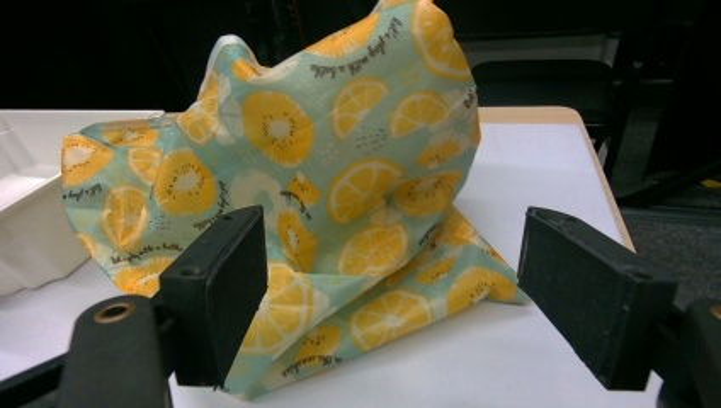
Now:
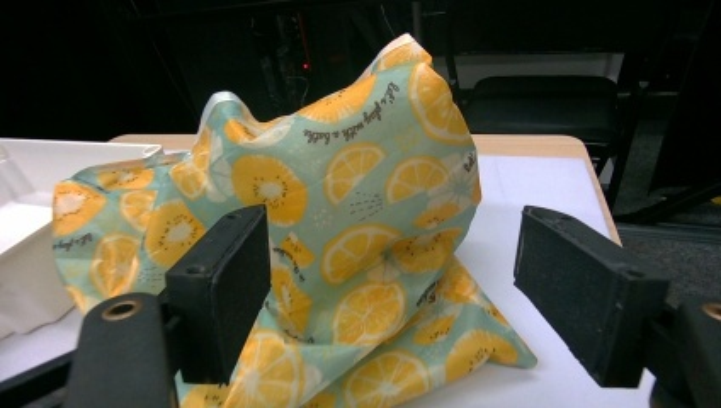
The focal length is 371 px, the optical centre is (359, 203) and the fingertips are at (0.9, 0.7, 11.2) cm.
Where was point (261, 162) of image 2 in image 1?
[269, 98]
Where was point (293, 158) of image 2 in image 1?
[300, 93]
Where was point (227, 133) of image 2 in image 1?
[234, 73]
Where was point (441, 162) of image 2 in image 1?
[442, 98]
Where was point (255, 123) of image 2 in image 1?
[260, 66]
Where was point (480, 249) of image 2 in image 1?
[478, 204]
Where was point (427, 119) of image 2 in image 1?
[429, 54]
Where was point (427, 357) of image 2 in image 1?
[429, 293]
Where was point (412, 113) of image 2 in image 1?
[414, 47]
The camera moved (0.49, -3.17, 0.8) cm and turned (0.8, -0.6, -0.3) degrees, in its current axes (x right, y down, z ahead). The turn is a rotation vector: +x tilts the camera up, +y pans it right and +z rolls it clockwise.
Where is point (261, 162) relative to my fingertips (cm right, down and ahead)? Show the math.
In image 1: (269, 98)
Lens distortion: small
With the camera's turn undone = (269, 98) rotated by (-0.8, 0.6, 0.3) degrees = (274, 103)
Parallax in y = 103 − 162 = -59 px
Pixels from centre = 103 − 203 = -100 px
Depth = (focal length × move down − pixels from centre × move ahead) ÷ parallax = (371 × (-3.17) − (-100) × 0.8) ÷ (-59) = (-1176.07 − (-80)) ÷ (-59) = -1096.07 ÷ (-59) = 18.6 cm
Right of the camera = (x − centre x) × depth ÷ focal length = (261 − 359) × 18.6 ÷ 371 = -4.9 cm
Down from the camera = (y − centre y) × depth ÷ focal length = (162 − 203) × 18.6 ÷ 371 = -2.1 cm
From the fingertips = (right, down, depth) − fingertips = (-4.9, -2.1, 18.6) − (0.9, 0.7, 11.2) = (-5.8, -2.8, 7.4) cm
Would closing now pinch that exact spot? no
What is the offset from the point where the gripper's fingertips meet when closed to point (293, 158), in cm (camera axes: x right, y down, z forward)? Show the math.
In image 1: (300, 93)
Lens distortion: small
With the camera's turn undone = (300, 93) rotated by (-0.8, 0.6, 0.3) degrees = (305, 98)
Parallax in y = 98 − 158 = -60 px
Pixels from centre = 98 − 203 = -105 px
Depth = (focal length × move down − pixels from centre × move ahead) ÷ parallax = (371 × (-3.17) − (-105) × 0.8) ÷ (-60) = (-1176.07 − (-84)) ÷ (-60) = -1092.07 ÷ (-60) = 18.2 cm
Right of the camera = (x − centre x) × depth ÷ focal length = (293 − 359) × 18.2 ÷ 371 = -3.2 cm
Down from the camera = (y − centre y) × depth ÷ focal length = (158 − 203) × 18.2 ÷ 371 = -2.2 cm
From the fingertips = (right, down, depth) − fingertips = (-3.2, -2.2, 18.2) − (0.9, 0.7, 11.2) = (-4.1, -2.9, 7.0) cm
Would closing now pinch that exact spot? no
